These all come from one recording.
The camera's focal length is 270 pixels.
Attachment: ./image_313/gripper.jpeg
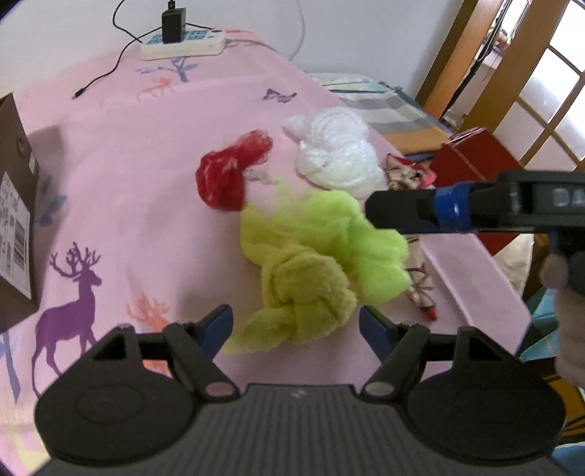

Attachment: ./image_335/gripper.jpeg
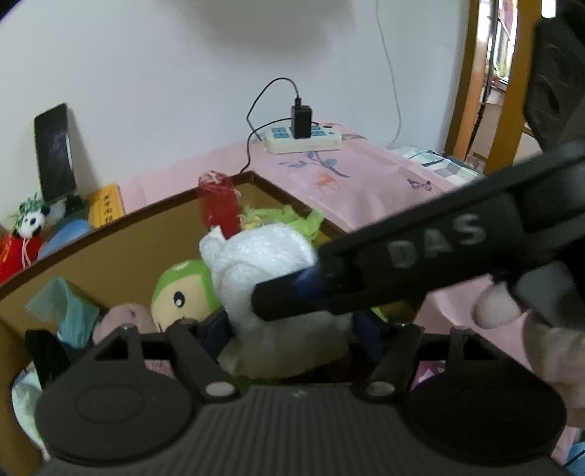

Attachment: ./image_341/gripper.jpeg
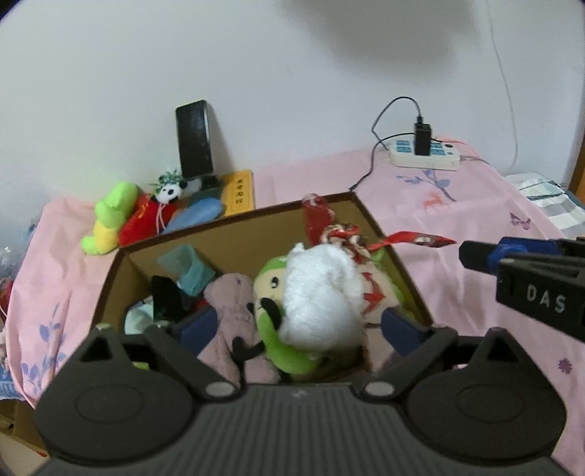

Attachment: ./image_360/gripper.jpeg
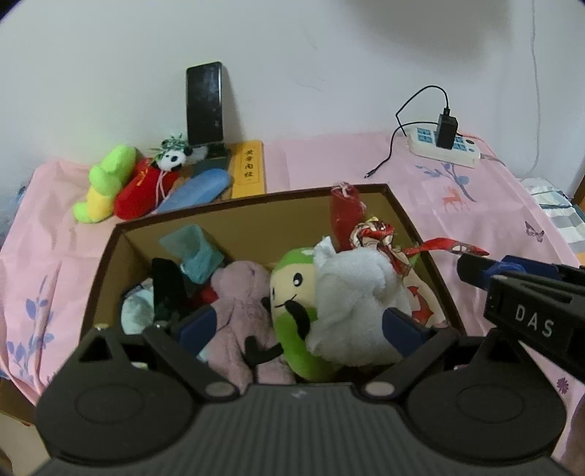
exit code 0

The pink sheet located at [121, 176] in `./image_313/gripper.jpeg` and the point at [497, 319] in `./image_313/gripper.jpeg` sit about 0.407 m from each other.
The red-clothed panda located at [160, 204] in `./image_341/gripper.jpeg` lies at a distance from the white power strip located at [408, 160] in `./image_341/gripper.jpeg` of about 0.545 m.
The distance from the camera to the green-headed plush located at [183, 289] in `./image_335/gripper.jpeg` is 0.171 m.
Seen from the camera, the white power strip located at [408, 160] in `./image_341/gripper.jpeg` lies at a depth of 0.560 m.
